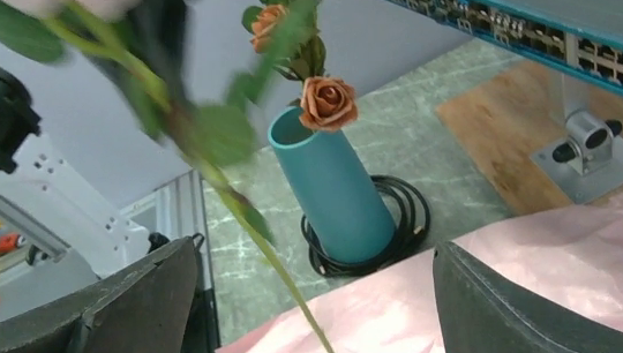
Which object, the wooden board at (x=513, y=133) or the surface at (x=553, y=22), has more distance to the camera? the wooden board at (x=513, y=133)
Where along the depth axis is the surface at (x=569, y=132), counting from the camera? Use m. about 0.559 metres
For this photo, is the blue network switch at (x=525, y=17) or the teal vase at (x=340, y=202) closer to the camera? the blue network switch
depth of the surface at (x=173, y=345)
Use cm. about 12.9 centimetres
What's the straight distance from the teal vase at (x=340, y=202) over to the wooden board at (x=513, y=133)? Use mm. about 279 millimetres
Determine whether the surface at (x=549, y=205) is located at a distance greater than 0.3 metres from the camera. yes
